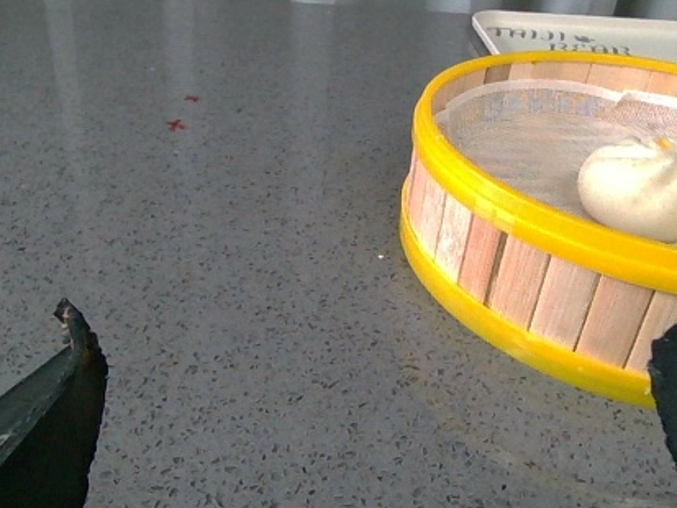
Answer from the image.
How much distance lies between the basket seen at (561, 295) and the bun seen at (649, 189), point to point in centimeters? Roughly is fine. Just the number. 8
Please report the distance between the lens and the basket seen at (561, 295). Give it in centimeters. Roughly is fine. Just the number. 24
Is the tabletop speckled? Yes, the tabletop is covered in small dark specks.
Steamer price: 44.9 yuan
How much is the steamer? The steamer costs 44.9 yuan.
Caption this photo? A pale bun sits in a round, yellow-rimmed steamer on a speckled grey surface.
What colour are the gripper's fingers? The gripper's fingers are black.
